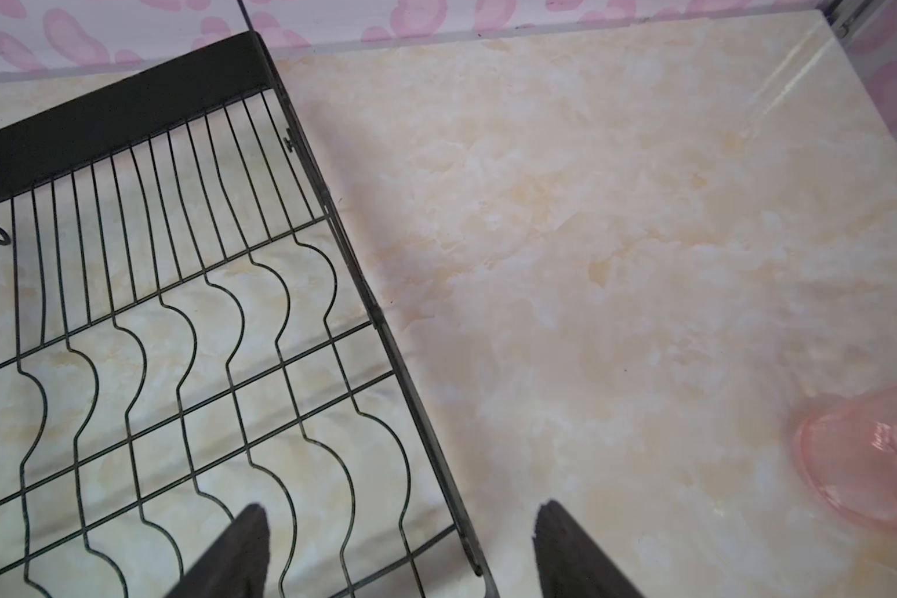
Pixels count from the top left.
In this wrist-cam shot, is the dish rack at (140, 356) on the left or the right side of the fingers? Left.
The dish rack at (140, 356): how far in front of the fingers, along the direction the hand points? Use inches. 6.6 inches.
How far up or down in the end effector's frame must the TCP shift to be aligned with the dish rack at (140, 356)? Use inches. Down: 2.6 inches.
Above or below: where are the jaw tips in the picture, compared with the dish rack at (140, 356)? Below.
